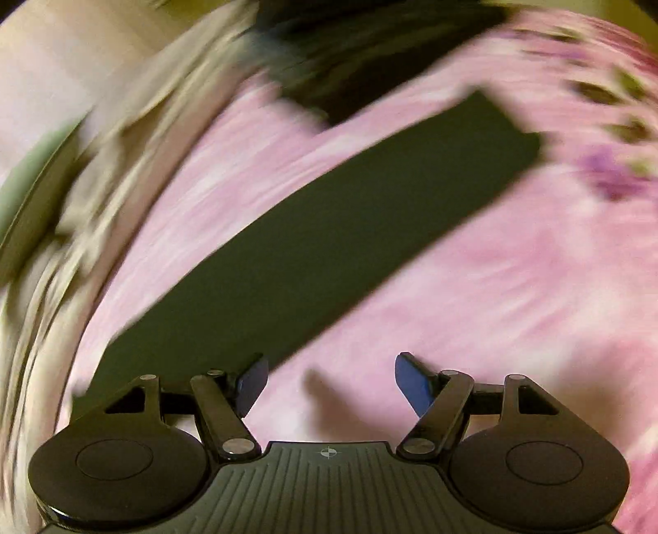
which of the point at [233, 184] and the sleeve seen at [329, 230] does the camera see from farther away
Answer:
The point at [233, 184].
which of the point at [215, 245] and the point at [574, 211] does the camera see from farther away
Answer:
The point at [215, 245].
which of the point at [225, 344] and the point at [208, 184] does the camera see from farther away
Answer:
The point at [208, 184].
which of the point at [448, 87] and the point at [543, 408] does the camera see from farther away
Answer:
The point at [448, 87].
Judging from the image, how far is the sleeve seen at [329, 230] from the point at [448, 87]? Round it.
Answer:
~15 cm.
How much distance lies between the point at [543, 408] and the point at [225, 344], point to point? Round it.
Answer:
~18 cm.
